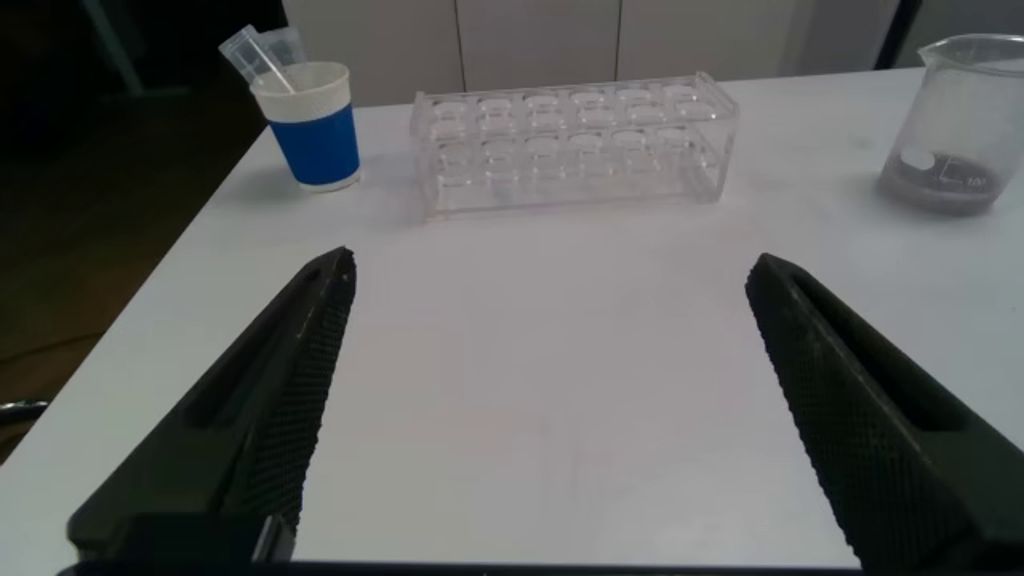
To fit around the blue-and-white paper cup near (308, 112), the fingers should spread 62 millimetres.
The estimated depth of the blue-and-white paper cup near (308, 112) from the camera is 404 millimetres.
